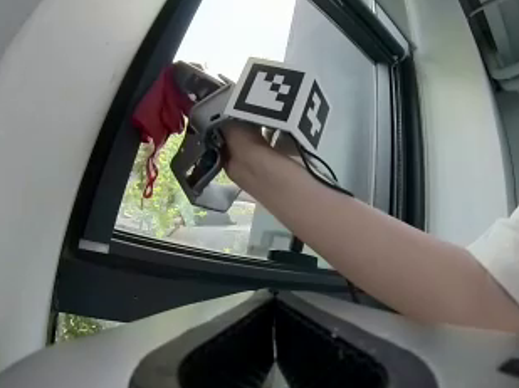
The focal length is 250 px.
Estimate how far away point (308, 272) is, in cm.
41.7
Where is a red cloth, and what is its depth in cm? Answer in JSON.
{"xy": [160, 115], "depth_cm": 28.7}
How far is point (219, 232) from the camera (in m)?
0.43
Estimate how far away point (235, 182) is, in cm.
25.2
